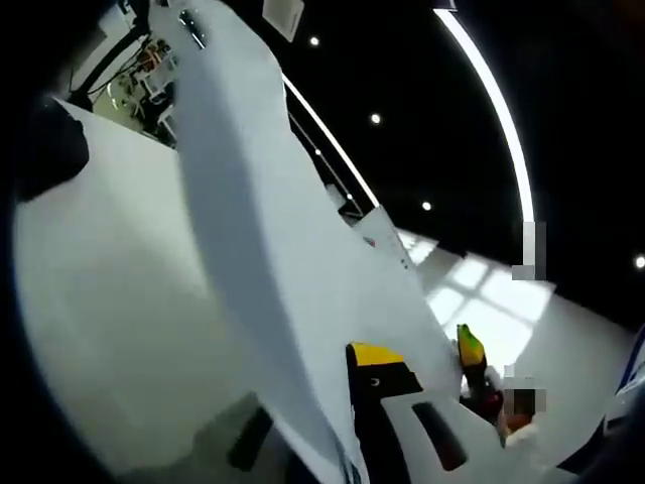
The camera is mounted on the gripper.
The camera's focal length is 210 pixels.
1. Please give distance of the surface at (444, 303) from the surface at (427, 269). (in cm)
About 78.2 centimeters.
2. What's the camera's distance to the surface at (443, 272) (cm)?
About 313.6 centimeters.
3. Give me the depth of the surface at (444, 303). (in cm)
About 271.5 centimeters.
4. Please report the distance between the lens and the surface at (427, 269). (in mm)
About 3381 millimeters.
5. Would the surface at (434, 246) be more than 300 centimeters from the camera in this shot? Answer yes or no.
Yes.
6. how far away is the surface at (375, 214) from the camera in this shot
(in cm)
About 131.9 centimeters.
